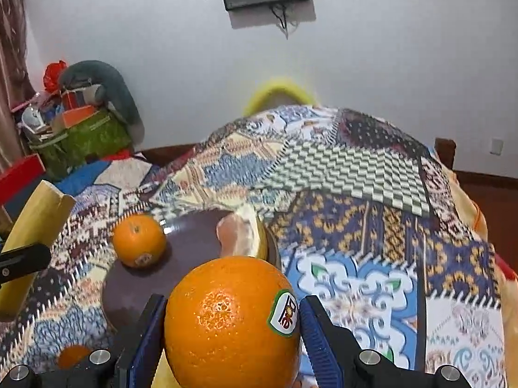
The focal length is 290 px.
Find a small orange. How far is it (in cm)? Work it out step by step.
Location: (138, 239)
Edges: (115, 250), (163, 230)
Size in the image = sqrt((163 - 115)^2 + (250 - 230)^2) = 52 px
Actual size ≈ 5.9 cm
Distance = focal length * actual size / size in the image = 290 * 5.9 / 52 = 32.9 cm
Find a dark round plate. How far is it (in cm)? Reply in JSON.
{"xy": [192, 233], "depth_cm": 34.6}
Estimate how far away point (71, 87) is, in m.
1.392
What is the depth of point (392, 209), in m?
0.330
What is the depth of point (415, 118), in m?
1.141
